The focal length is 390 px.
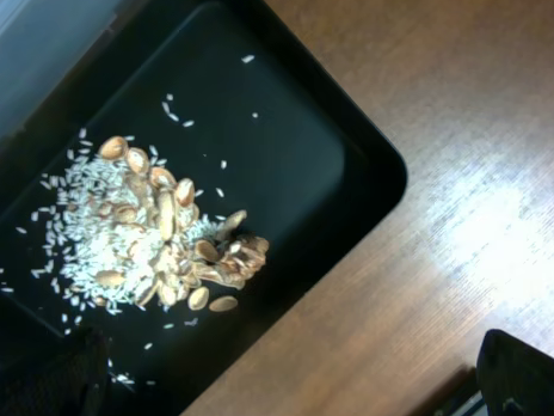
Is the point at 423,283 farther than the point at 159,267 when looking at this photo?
Yes

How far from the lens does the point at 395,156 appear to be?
244mm

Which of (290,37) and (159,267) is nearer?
(290,37)

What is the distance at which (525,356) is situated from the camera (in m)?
0.075

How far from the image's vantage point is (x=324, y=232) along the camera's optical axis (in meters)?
0.286

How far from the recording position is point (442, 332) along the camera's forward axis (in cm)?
31.1

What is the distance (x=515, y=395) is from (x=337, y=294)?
222 mm

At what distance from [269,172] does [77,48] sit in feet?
0.485

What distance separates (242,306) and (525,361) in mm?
231

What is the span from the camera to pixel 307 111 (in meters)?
0.269

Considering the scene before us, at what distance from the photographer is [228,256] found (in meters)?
0.265

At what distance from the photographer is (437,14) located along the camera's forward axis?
26.3 cm

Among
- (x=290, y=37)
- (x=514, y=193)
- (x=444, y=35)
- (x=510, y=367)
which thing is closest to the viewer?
(x=510, y=367)

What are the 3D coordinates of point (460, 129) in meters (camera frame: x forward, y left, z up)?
(0.279, -0.135, 0.058)

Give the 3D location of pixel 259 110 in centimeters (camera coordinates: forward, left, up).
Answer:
(26.6, 1.2, 6.7)

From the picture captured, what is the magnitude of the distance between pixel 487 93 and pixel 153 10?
0.773 ft

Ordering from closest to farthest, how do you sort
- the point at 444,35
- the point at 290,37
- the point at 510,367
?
the point at 510,367, the point at 290,37, the point at 444,35

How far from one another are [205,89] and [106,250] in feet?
0.429

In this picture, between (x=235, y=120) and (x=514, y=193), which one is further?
(x=514, y=193)

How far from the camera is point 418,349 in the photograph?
0.312m

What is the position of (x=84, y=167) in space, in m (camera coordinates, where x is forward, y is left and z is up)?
(0.265, 0.130, 0.027)

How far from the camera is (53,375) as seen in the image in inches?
2.98

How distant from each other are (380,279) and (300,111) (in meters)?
0.141
